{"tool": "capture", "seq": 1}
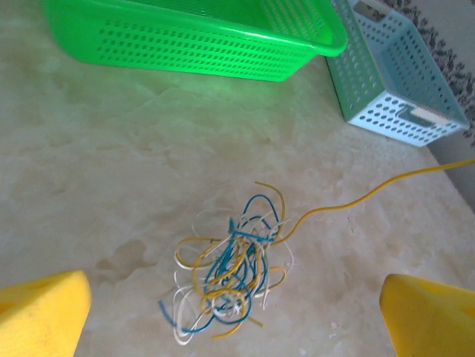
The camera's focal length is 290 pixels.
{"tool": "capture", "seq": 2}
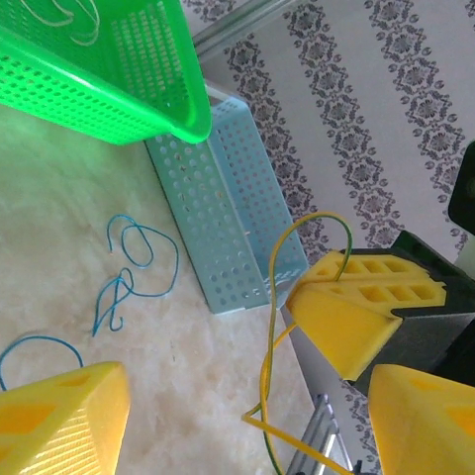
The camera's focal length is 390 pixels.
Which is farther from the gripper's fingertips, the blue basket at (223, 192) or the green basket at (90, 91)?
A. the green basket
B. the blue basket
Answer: B. the blue basket
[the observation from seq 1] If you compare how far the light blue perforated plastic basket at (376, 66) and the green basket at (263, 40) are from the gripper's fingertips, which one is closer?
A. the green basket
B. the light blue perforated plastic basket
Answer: A. the green basket
